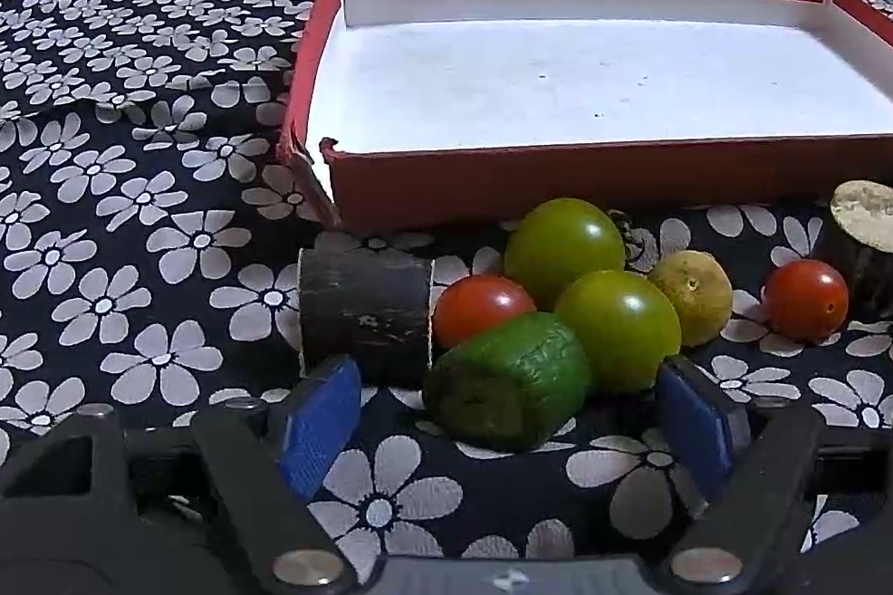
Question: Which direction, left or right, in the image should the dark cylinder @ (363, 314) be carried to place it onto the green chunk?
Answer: right

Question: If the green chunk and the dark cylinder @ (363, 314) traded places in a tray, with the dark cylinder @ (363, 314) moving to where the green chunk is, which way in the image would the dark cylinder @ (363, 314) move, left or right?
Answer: right

